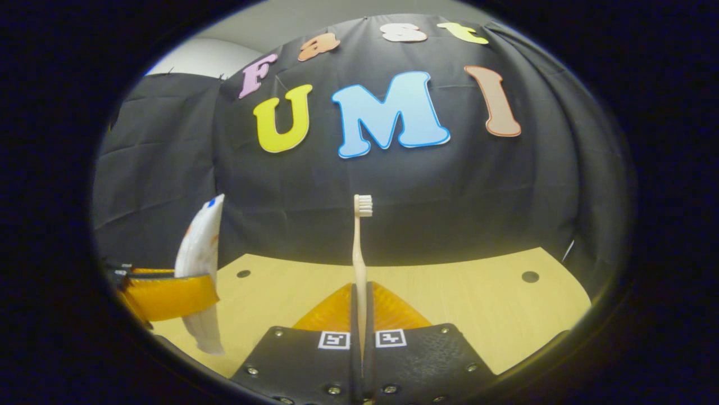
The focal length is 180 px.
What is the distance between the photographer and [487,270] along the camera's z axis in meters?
0.392

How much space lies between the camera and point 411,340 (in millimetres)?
60

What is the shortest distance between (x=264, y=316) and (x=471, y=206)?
703 mm

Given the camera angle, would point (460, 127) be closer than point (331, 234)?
Yes

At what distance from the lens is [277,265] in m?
0.602

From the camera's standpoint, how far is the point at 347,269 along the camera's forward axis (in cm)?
54.8

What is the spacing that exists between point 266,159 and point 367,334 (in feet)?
2.746

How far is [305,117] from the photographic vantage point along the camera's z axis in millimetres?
622

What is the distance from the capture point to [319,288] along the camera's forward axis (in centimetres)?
45.6

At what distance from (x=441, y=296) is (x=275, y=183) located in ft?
2.553

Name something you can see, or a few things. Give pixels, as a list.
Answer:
- toothpaste (199, 247)

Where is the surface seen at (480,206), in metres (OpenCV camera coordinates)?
(0.387, -0.003, 0.488)

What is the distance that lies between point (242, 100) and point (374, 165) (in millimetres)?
885

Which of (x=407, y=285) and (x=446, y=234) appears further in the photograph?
(x=446, y=234)

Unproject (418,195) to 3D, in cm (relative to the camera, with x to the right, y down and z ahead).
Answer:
(18.7, -4.2, 55.5)

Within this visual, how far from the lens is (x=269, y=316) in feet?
1.084

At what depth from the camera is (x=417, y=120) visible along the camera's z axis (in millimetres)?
491

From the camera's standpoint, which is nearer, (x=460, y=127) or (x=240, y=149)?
(x=460, y=127)
